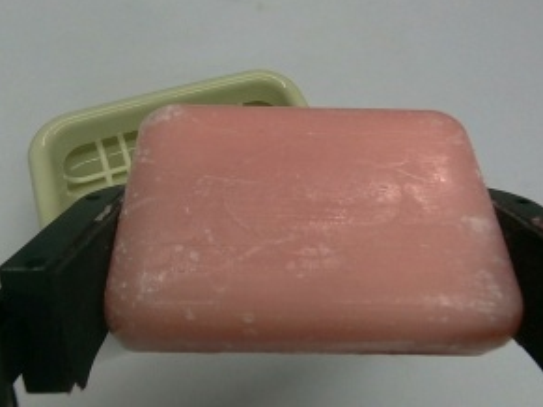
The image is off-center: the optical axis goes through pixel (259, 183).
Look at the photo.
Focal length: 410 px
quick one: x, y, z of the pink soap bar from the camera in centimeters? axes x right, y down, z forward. (0.9, 1.1, 7.2)
